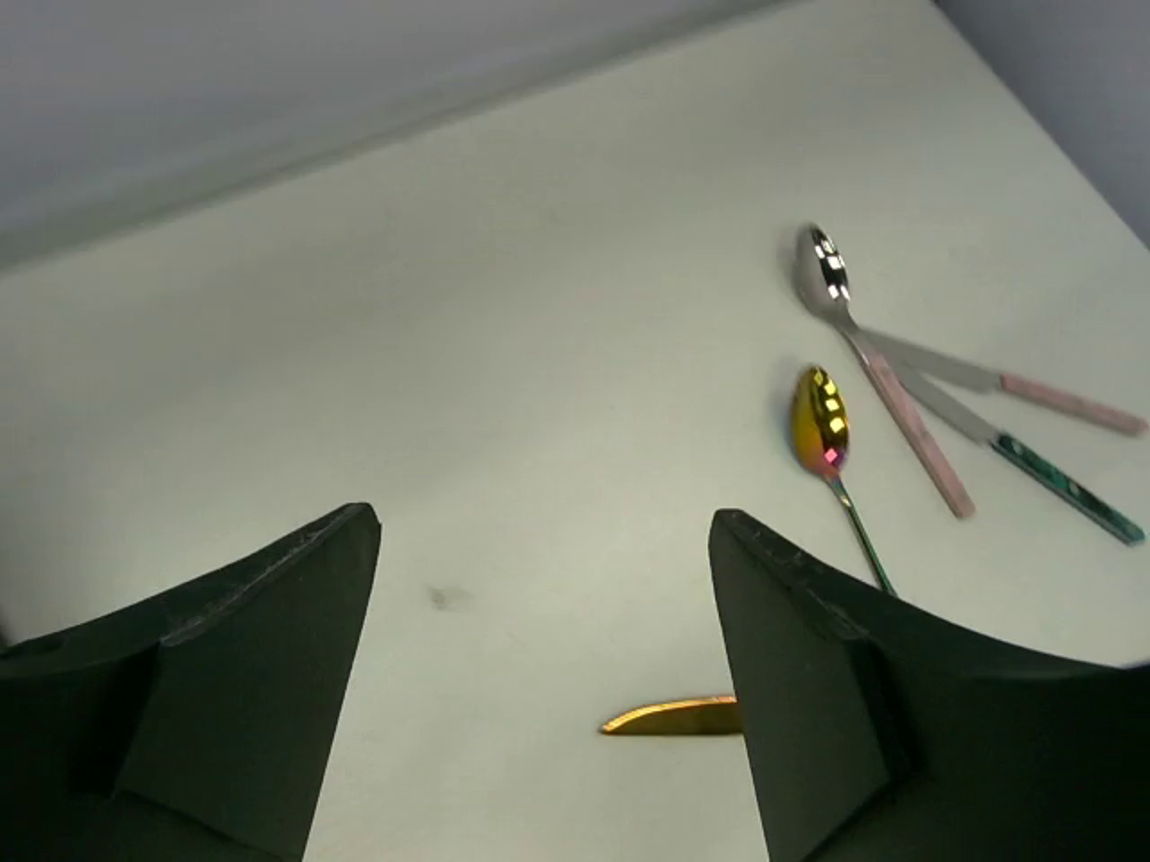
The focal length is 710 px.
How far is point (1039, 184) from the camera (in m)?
0.56
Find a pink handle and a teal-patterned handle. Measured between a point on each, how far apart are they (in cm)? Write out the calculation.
Pink handle: pixel (892, 394), depth ≈ 44.6 cm
Teal-patterned handle: pixel (1008, 448), depth ≈ 45.5 cm
Difference across the image ≈ 8.9 cm
Depth difference = 45.5 - 44.6 = 0.9 cm
Straight-line distance = sqrt(difference across the image^2 + depth difference^2) = sqrt(8.9^2 + 0.9^2) = 8.9 cm
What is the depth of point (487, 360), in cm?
39.9
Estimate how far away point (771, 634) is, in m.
0.11
